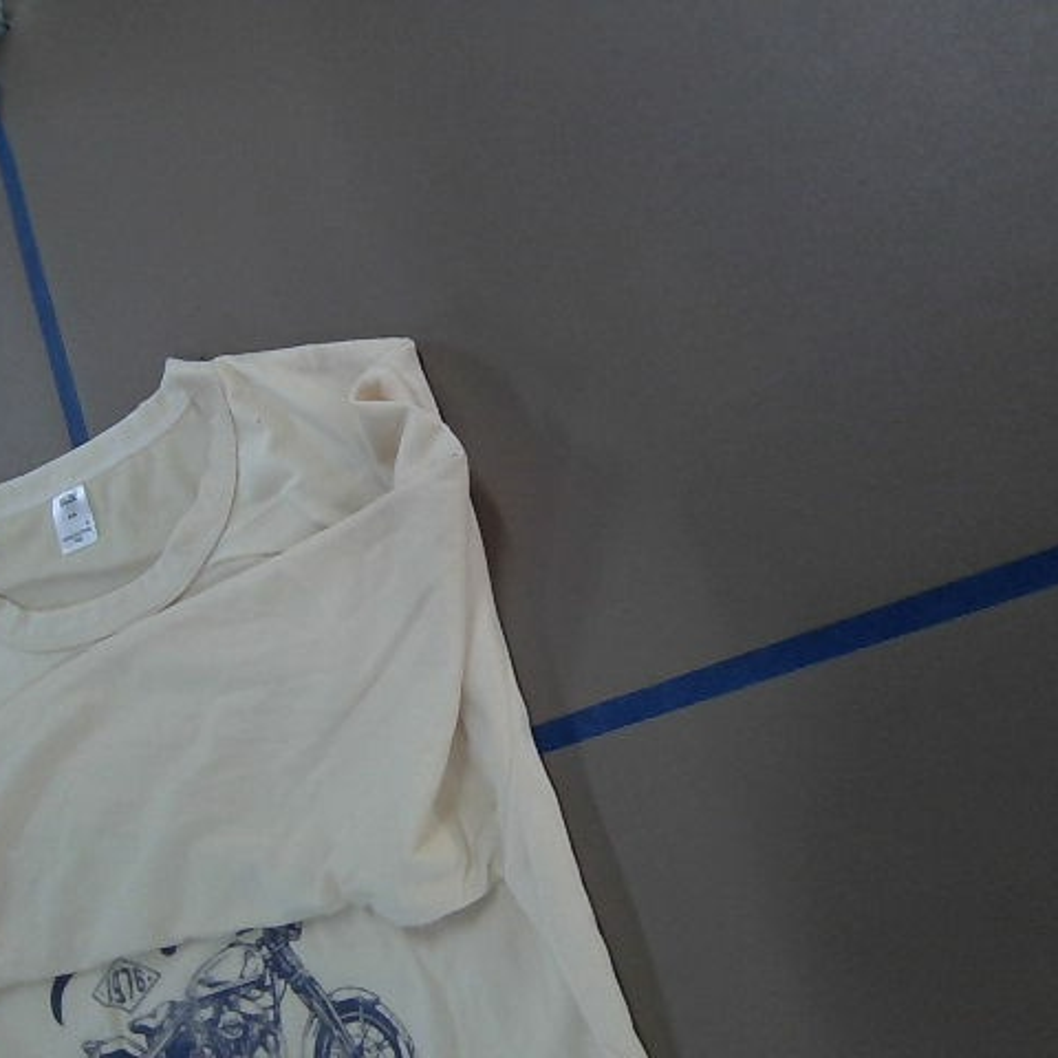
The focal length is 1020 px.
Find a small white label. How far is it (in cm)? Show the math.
Location: (78, 530)
Edge pixels: (66, 490), (81, 548)
Span in pixels = sqrt((81 - 66)^2 + (548 - 490)^2) = 60 px
Real span ≈ 2.6 cm
Depth = focal length * real span / span in pixels = 1020 * 2.6 / 60 = 44.2 cm
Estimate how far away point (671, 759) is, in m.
0.325
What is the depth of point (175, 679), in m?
0.402
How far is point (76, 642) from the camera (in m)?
0.431
